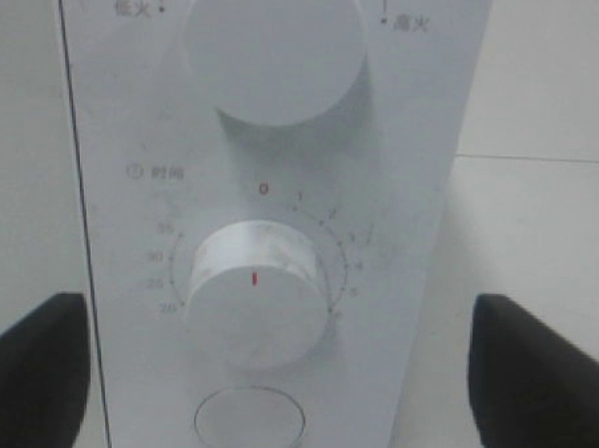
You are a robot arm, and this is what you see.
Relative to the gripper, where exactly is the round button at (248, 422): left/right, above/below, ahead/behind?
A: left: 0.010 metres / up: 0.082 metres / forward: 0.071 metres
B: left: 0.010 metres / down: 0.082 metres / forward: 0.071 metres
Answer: B
